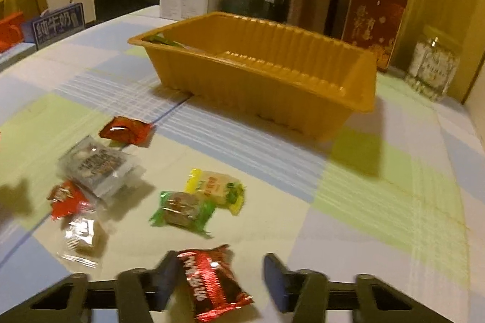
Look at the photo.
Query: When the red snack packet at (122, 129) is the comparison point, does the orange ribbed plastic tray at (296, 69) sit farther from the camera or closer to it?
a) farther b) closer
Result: a
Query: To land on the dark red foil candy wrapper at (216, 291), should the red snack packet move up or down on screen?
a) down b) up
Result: a
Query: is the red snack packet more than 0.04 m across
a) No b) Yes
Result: a
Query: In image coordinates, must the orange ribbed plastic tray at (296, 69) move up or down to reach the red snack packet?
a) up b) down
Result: b
